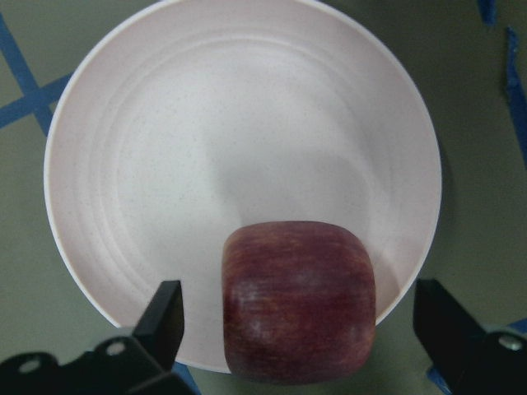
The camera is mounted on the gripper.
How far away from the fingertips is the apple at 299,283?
1.0 cm.

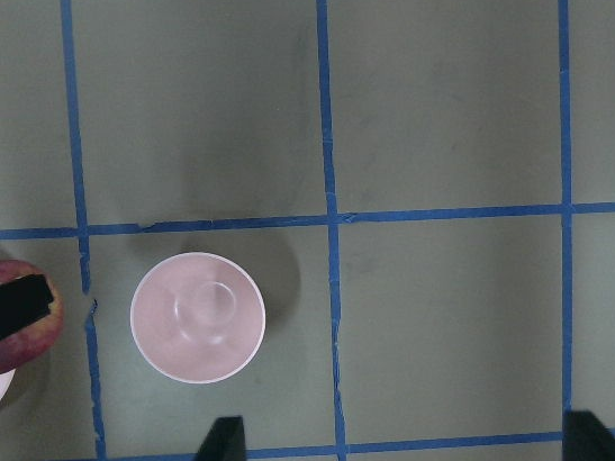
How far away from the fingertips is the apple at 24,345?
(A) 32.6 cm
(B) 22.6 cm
A

